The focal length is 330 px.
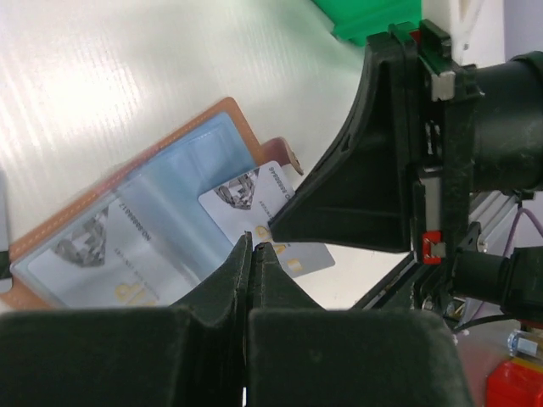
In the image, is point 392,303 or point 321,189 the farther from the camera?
point 392,303

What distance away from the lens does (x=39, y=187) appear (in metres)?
0.150

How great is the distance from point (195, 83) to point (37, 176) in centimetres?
9.6

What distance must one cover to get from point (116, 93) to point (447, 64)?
5.89 inches

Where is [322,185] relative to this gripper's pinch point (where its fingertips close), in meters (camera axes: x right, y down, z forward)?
(0.031, -0.030, 0.019)

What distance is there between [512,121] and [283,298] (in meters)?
0.114

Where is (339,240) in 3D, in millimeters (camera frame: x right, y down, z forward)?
(37, 19, 188)

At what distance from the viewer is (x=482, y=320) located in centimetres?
39.7

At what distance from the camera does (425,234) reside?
0.489 ft

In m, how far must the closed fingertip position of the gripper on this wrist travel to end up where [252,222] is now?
0.054

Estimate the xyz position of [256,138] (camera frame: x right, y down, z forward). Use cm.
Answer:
(-1.1, -4.6, 22.1)

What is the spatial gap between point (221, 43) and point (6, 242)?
15.5 cm

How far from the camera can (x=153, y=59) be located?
177mm

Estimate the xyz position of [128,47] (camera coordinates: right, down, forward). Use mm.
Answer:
(-75, -82, 169)

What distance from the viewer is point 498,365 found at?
2.154 ft

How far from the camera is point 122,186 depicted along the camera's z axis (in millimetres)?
167

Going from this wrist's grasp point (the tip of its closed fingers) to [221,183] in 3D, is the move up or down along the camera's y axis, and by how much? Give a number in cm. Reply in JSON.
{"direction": "up", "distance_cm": 3.3}

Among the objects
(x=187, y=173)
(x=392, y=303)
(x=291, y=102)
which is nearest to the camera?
(x=187, y=173)

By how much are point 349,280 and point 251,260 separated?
0.216 meters

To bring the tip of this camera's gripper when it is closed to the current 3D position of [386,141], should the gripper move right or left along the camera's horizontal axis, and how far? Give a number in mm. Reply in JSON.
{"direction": "right", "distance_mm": 54}

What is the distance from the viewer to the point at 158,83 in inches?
7.09

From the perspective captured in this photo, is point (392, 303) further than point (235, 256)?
Yes

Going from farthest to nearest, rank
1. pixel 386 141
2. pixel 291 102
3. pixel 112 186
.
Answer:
pixel 291 102 > pixel 112 186 > pixel 386 141

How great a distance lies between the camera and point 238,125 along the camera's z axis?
0.210m

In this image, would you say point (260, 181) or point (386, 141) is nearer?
point (386, 141)

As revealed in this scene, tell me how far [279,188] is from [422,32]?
0.100 metres

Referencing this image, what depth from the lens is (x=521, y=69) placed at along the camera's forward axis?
132 mm
